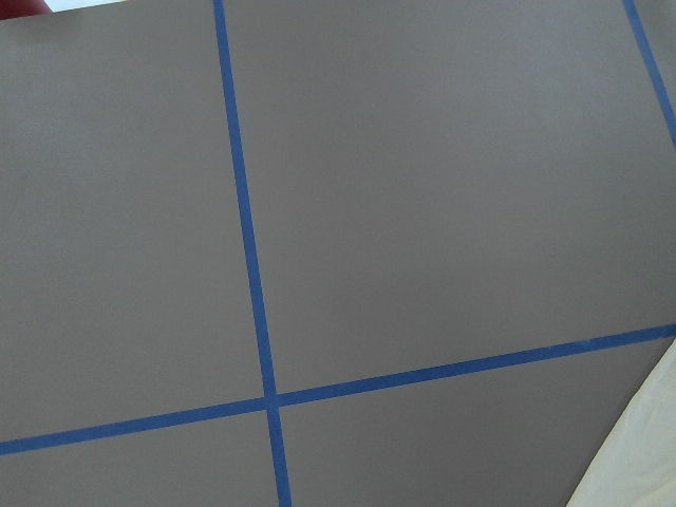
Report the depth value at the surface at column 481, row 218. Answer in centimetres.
43.2 centimetres
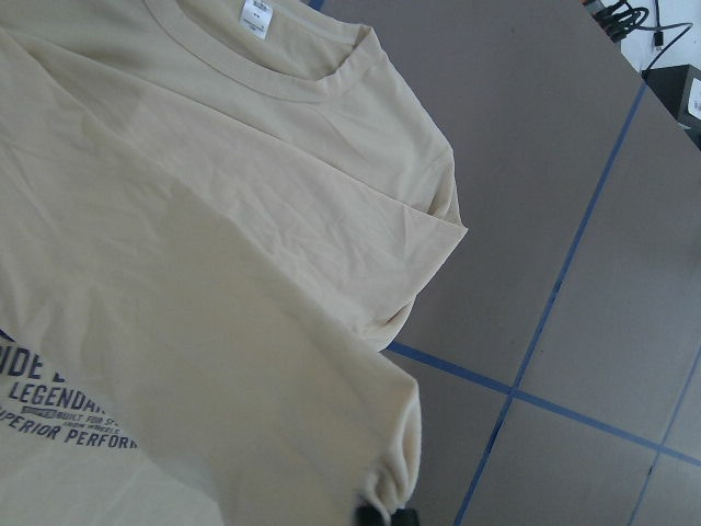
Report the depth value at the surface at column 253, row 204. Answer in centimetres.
38.4 centimetres
